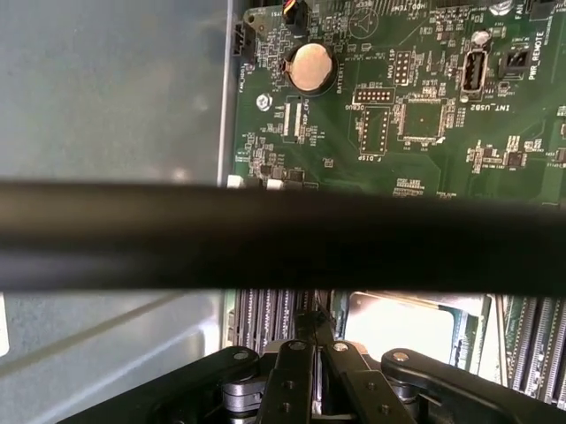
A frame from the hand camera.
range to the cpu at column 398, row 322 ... 6 inches
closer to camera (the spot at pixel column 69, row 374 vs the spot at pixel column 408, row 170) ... the spot at pixel column 69, row 374
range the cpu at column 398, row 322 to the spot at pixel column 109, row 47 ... 6 inches
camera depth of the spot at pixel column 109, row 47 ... 4 inches
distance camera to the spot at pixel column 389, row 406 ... 3 inches
